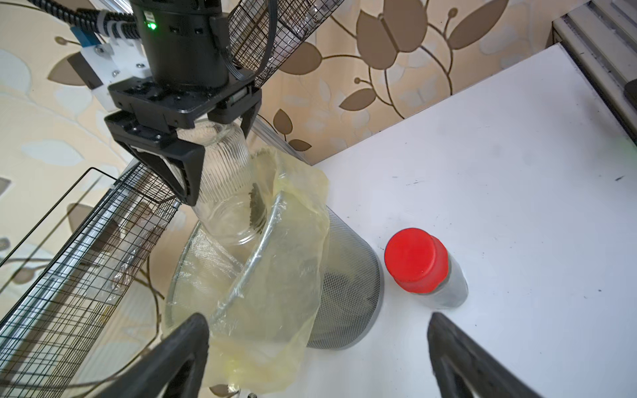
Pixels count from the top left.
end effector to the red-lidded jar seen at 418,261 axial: 0.135 metres
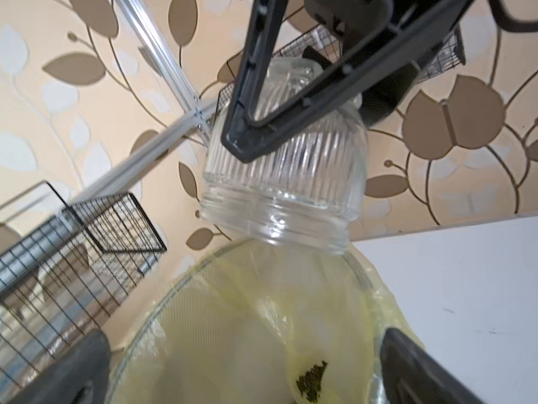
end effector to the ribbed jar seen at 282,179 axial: 0.050 metres
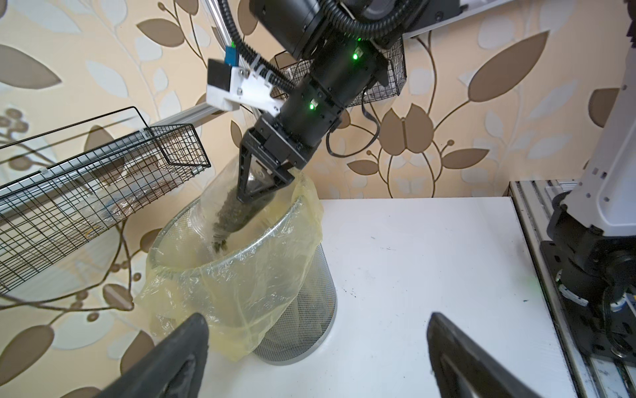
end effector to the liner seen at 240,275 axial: 0.132 metres
